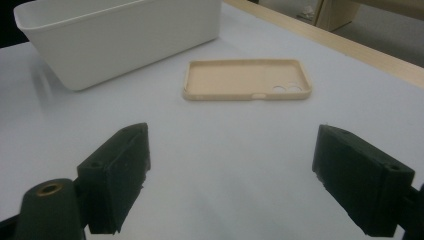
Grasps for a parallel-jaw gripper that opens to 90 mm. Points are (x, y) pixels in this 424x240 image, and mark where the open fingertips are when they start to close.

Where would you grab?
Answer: [[230, 110], [239, 86]]

